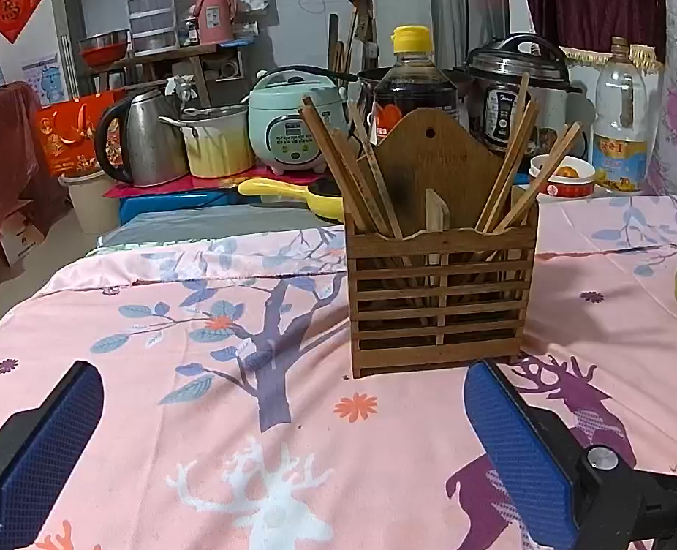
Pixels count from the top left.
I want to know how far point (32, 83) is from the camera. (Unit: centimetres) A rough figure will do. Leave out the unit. 179
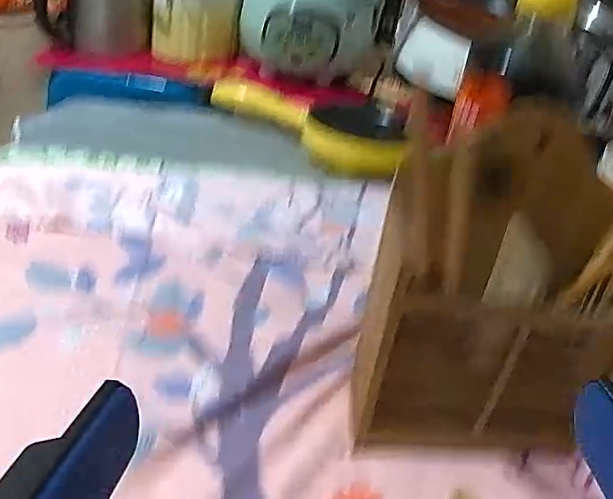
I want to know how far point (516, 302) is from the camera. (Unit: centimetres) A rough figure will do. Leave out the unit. 24
